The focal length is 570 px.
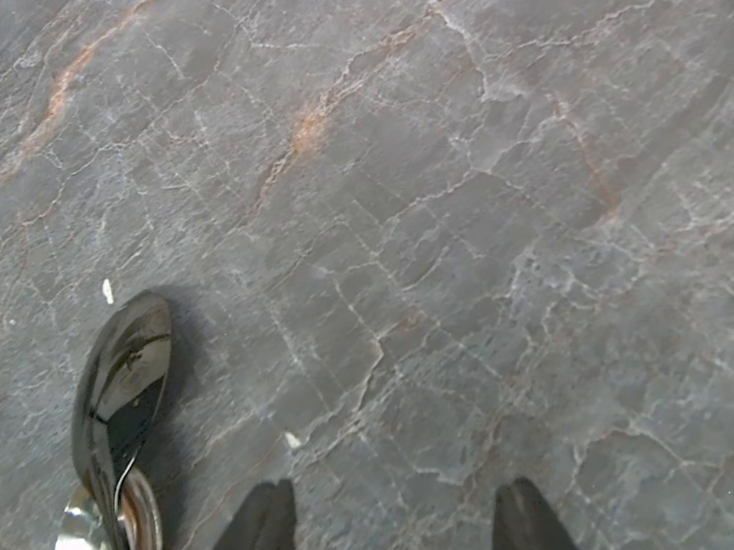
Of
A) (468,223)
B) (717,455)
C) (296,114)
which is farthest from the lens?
(296,114)

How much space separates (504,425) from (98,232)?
151 millimetres

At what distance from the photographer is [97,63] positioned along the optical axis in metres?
0.231

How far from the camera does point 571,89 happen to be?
174 millimetres

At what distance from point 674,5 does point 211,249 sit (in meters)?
0.170

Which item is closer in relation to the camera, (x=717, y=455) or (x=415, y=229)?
(x=717, y=455)

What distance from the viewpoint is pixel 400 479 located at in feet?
0.533

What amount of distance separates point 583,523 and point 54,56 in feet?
0.826

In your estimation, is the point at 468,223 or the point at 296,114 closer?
the point at 468,223

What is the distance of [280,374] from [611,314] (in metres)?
0.097

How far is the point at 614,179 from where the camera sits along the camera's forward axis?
6.48 inches

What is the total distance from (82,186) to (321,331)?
111mm

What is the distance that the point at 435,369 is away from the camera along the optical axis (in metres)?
0.166

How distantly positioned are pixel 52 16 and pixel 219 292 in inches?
6.08

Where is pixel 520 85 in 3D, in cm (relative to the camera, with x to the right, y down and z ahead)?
(5.0, -5.8, 17.9)

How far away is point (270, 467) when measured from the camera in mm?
172

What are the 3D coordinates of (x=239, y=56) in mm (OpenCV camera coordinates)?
(-49, -79, 213)

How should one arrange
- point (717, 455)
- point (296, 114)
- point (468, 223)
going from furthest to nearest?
point (296, 114) > point (468, 223) > point (717, 455)

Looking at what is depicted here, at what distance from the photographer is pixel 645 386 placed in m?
0.151

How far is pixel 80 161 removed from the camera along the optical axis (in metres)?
0.220

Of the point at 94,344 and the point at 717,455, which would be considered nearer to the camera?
the point at 717,455

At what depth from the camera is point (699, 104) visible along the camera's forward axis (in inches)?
6.39

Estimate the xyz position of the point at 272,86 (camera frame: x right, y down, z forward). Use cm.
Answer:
(-3.5, -6.6, 20.5)
